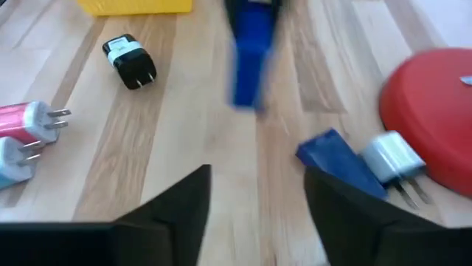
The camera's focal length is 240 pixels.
Measured against the claw, the blue case seen at x=325, y=152 lies right.
The fingertips would come level with the blue case seen at x=325, y=152 after a forward move of 6.8 centimetres.
